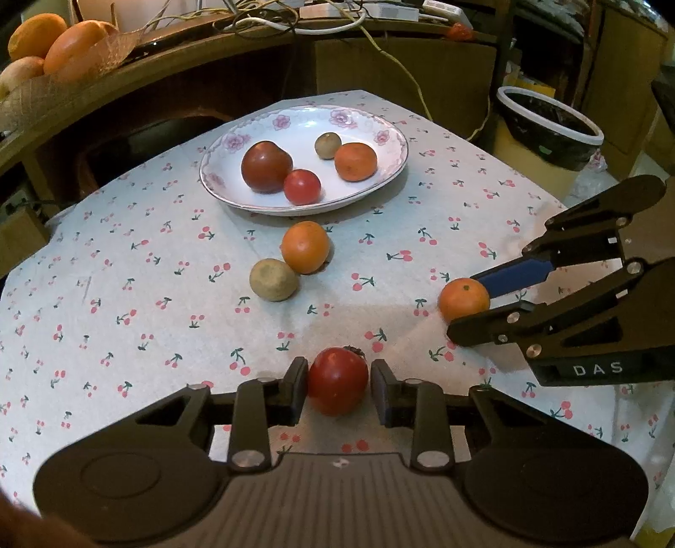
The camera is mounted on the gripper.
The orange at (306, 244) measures 31 mm across.
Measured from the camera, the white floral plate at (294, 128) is 300 mm away.
